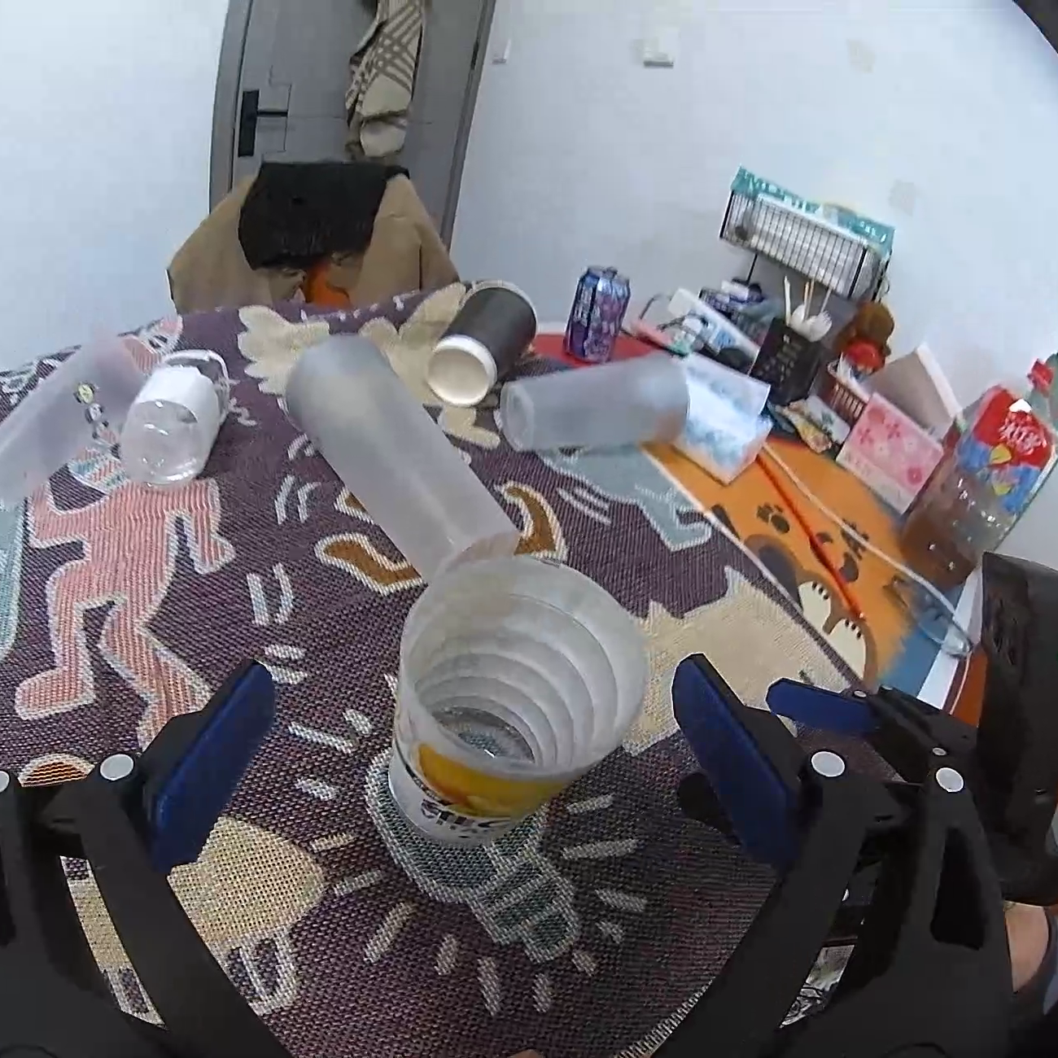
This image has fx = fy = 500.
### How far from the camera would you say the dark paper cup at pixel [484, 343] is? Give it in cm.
approx. 42.6 cm

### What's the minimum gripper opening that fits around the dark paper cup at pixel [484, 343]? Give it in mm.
approx. 71 mm

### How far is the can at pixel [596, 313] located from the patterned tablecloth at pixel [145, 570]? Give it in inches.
approx. 20.7 in

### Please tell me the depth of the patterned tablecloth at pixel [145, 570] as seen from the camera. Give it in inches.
approx. 10.2 in

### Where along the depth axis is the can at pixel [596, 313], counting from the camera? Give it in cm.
approx. 54.1 cm

